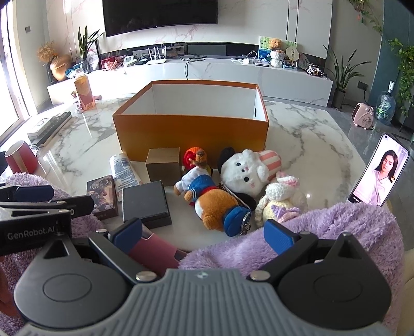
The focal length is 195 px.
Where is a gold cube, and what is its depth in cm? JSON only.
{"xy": [162, 165], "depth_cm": 34.0}
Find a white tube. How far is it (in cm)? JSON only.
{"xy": [123, 171], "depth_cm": 37.9}
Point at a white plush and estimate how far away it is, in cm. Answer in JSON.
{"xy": [246, 171], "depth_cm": 29.9}
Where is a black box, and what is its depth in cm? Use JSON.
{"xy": [145, 204], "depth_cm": 30.5}
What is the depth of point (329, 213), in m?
0.19
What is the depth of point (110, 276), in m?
0.05
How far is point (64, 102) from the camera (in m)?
1.93
